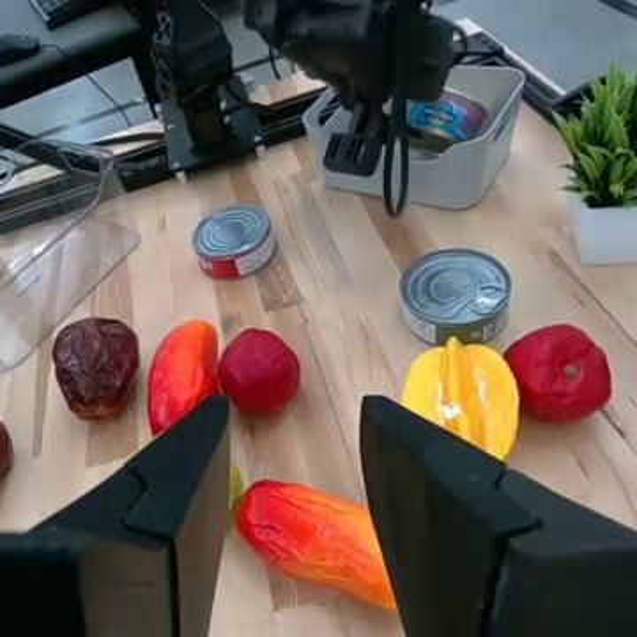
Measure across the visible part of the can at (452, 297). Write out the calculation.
Physical size ≈ 8.2 cm
Edge pixels: (400, 297), (508, 297)
Size in pixels = 508 - 400 = 108 px
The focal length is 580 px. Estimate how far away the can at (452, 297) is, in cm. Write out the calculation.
Depth = focal length × physical size / size in pixels = 580 × 8.2 / 108 = 44.0 cm
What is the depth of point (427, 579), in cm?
7.6
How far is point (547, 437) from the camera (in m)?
0.40
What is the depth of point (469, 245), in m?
0.54
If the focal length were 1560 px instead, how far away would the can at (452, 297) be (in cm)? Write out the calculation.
Depth = focal length × physical size / size in pixels = 1560 × 8.2 / 108 = 118.4 cm
